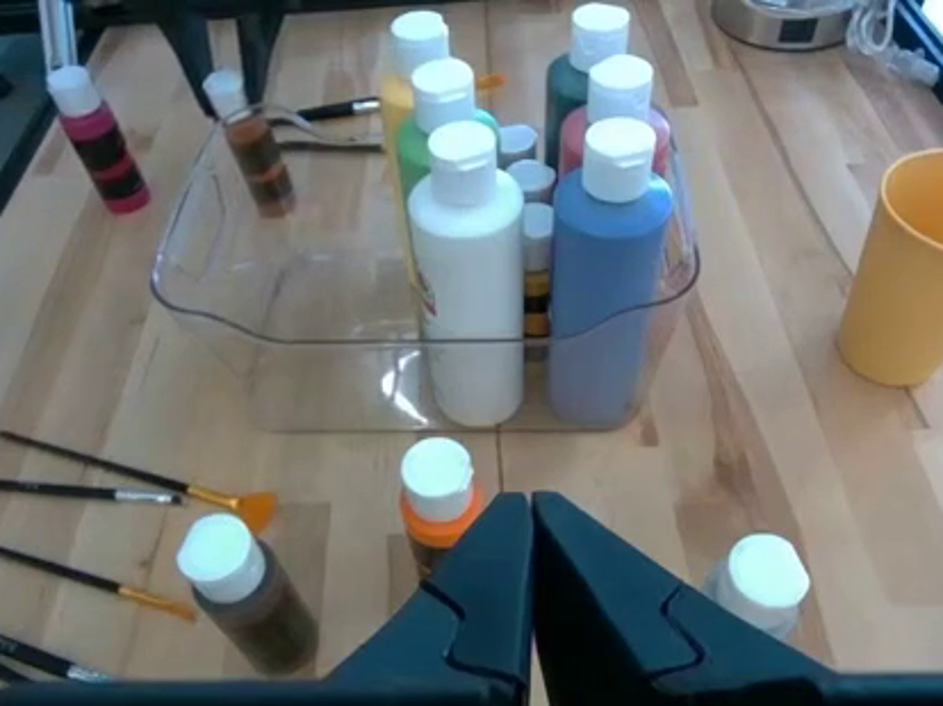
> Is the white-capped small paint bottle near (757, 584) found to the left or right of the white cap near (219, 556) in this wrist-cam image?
right
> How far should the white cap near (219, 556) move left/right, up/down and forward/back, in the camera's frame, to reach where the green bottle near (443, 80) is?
right 77 millimeters, up 193 millimeters, forward 53 millimeters
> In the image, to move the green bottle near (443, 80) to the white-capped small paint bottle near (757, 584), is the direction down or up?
down
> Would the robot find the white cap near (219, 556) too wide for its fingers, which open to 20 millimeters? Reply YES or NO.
YES
